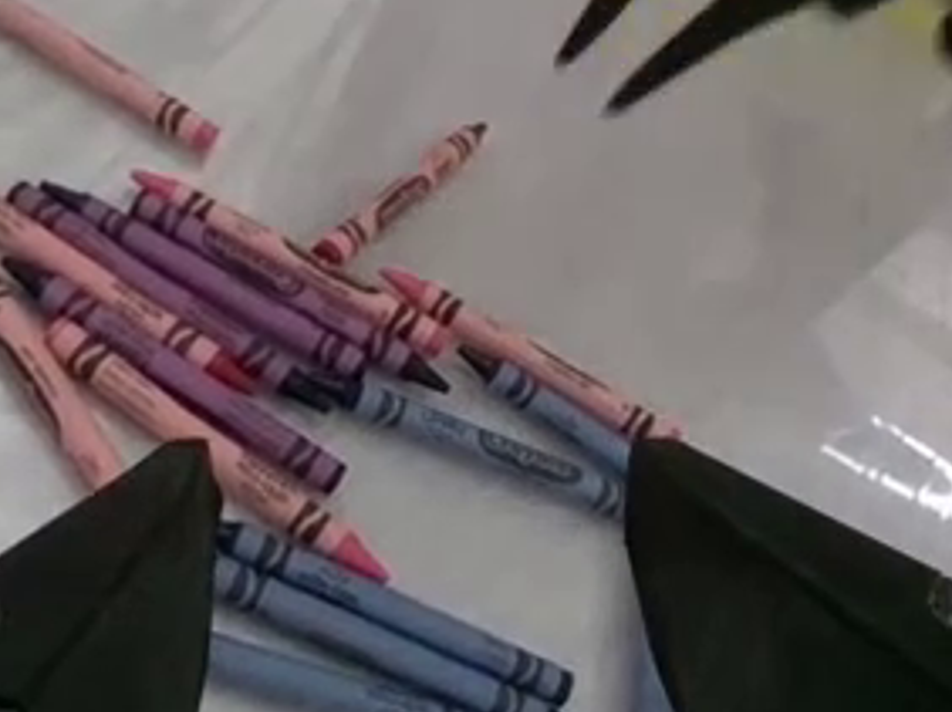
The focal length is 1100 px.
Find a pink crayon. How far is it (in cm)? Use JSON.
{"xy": [261, 490], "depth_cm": 23.4}
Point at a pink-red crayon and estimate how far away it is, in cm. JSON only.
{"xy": [15, 18], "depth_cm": 30.1}
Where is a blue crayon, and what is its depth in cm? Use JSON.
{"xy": [373, 703], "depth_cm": 21.8}
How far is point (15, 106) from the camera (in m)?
0.291
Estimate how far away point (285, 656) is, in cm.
21.7
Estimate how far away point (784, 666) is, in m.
0.076
